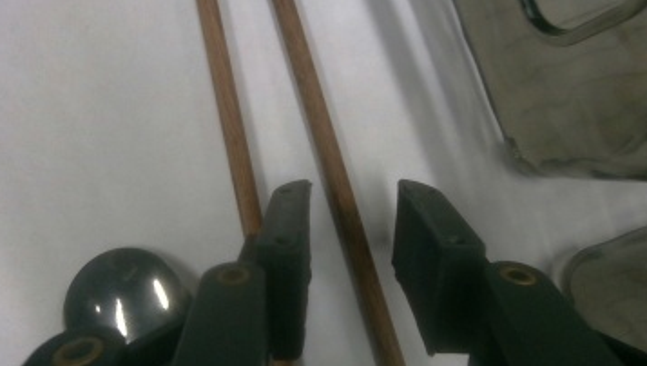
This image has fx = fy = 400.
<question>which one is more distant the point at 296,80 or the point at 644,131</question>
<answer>The point at 296,80</answer>
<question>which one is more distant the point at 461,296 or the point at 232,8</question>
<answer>The point at 232,8</answer>
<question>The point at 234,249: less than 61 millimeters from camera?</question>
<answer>No</answer>
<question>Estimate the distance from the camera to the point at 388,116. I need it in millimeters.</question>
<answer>116 millimeters</answer>
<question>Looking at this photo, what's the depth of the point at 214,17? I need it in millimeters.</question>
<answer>109 millimeters</answer>
